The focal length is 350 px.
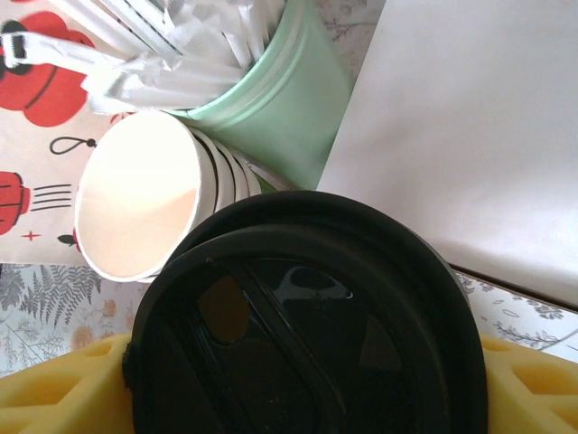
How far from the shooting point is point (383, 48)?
247 millimetres

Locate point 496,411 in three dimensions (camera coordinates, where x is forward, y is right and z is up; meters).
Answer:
(0.069, 0.041, -0.039)

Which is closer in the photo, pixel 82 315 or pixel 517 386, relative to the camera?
pixel 517 386

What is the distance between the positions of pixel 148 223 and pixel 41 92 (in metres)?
0.09

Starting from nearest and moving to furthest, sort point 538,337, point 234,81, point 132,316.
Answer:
point 234,81 < point 538,337 < point 132,316

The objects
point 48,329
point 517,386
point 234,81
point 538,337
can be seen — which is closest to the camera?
point 517,386

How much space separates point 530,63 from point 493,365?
22.4cm

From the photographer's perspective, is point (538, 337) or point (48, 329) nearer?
point (538, 337)

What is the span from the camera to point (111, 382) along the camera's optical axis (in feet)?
0.24

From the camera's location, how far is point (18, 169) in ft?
0.64

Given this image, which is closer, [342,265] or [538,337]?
[342,265]

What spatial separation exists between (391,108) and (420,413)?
0.716 feet

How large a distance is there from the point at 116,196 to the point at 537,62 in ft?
0.87

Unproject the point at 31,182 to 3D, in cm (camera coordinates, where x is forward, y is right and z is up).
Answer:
(20.3, -15.2, 2.0)

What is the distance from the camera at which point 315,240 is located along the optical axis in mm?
69

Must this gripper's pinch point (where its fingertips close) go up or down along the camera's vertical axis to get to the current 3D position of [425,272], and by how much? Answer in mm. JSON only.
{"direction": "up", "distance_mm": 24}

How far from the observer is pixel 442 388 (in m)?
0.06

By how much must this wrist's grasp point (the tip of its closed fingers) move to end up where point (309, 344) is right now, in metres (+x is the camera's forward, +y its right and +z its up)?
(-0.021, 0.002, 0.010)

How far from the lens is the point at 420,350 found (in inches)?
2.45

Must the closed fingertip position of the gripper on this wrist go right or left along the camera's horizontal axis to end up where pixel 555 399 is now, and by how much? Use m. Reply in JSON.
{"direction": "right", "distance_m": 0.044}

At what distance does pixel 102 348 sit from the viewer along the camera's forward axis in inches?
3.21

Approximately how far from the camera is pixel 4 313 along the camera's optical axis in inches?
18.64

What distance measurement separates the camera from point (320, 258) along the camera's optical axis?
68mm

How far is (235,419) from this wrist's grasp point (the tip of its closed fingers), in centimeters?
2.3

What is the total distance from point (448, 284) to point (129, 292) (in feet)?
1.24

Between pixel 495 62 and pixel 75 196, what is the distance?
0.29 m

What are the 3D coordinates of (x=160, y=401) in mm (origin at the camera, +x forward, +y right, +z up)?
(81, -31, -43)
